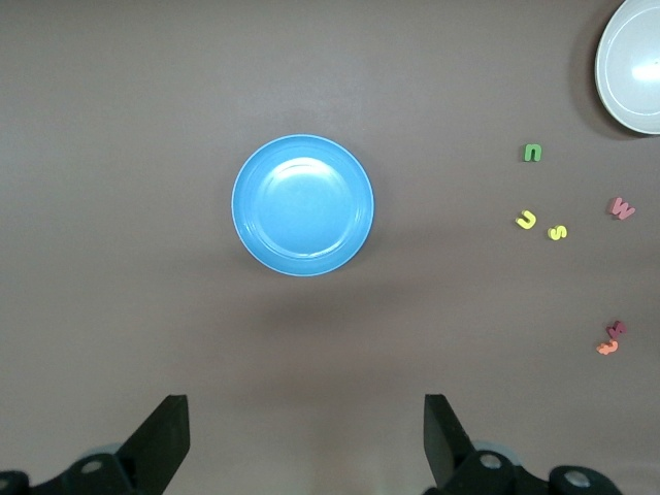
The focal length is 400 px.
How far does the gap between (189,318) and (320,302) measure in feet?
0.663

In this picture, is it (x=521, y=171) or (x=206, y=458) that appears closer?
(x=521, y=171)

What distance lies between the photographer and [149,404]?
2.098 ft

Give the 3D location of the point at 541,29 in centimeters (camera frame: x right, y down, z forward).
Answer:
(28.5, -30.4, 54.1)

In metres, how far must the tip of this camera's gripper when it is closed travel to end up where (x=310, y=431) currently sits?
0.550

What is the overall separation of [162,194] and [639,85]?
0.692 meters

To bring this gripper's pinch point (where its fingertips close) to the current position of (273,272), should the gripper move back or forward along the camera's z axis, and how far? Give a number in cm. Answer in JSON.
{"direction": "forward", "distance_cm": 43.6}

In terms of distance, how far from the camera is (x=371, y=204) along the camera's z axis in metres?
0.558

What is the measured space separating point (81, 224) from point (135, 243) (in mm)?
80

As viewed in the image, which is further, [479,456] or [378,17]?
[378,17]

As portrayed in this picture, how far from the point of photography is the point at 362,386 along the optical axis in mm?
646

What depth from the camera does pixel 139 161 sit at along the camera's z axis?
1.835ft

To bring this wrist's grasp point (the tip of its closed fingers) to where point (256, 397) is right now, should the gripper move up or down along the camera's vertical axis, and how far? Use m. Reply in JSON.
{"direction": "down", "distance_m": 0.173}

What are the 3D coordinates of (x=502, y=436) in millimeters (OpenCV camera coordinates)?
(289, 315, 677)

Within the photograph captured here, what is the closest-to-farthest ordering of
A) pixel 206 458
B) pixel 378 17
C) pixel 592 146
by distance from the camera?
pixel 378 17 → pixel 592 146 → pixel 206 458

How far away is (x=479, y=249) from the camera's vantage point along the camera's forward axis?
1.983 ft

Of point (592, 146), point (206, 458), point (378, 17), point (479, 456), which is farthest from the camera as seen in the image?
point (206, 458)

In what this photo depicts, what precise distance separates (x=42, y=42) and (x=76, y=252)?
28.3 centimetres

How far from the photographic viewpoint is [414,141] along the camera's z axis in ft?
1.861

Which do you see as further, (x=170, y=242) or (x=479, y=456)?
(x=170, y=242)

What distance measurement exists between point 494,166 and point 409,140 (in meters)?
0.131

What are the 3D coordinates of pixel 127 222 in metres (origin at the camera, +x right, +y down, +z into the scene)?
(-0.299, -0.043, 0.577)

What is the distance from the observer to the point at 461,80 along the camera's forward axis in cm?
55.2

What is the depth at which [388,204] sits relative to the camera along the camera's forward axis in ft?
1.919

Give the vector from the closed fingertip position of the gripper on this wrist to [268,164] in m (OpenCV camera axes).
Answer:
(-0.080, -0.184, 0.392)

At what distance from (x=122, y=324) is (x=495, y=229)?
0.586m

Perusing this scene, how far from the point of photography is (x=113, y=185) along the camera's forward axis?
1.853 feet
